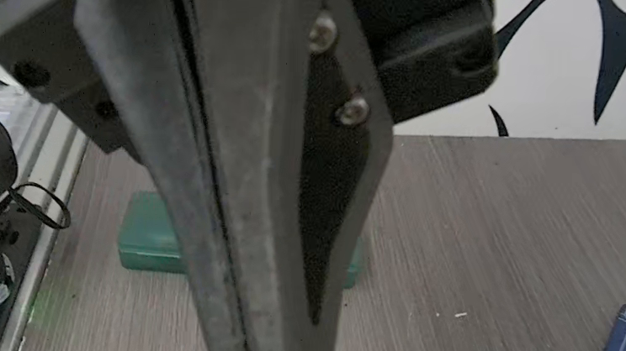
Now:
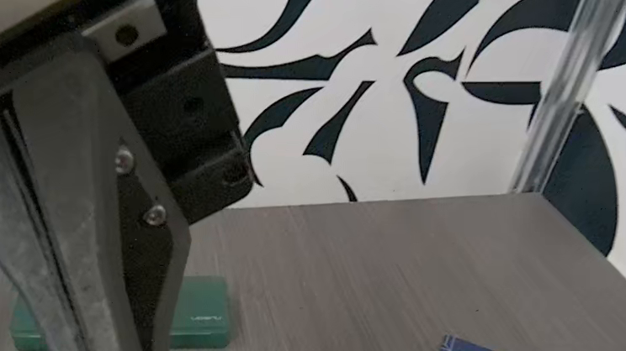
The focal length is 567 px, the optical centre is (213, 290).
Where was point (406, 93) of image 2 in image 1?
[596, 6]
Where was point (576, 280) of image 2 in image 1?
out of view
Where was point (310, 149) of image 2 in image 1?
hidden
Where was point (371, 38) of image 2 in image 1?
out of view
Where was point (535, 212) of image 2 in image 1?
out of view
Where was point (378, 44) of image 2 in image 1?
out of view
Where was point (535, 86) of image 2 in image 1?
out of view
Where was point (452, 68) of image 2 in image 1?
out of view
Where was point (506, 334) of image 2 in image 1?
out of view
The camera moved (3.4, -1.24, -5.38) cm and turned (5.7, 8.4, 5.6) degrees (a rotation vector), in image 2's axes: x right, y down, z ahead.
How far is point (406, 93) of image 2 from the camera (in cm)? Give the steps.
Same point in image 1: (596, 6)
Lens distortion: small, but non-square pixels can throw off triangulation
Depth by eye ≈ 71.4 cm
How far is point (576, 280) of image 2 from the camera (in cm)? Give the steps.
Same point in image 1: out of view, so can't triangulate
Depth by eye ≈ 61.6 cm
